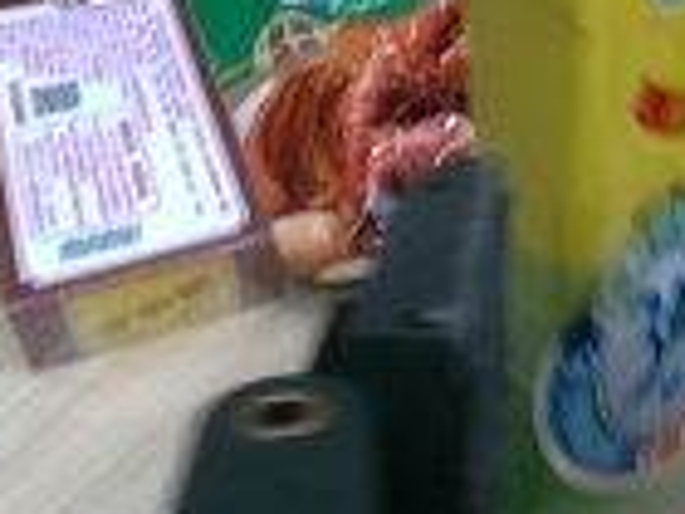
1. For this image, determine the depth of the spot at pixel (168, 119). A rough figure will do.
277 mm
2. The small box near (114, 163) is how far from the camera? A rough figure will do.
268 mm
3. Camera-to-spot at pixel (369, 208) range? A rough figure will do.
272 mm
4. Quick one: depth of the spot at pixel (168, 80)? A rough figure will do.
287 mm
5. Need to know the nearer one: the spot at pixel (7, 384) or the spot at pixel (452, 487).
the spot at pixel (452, 487)
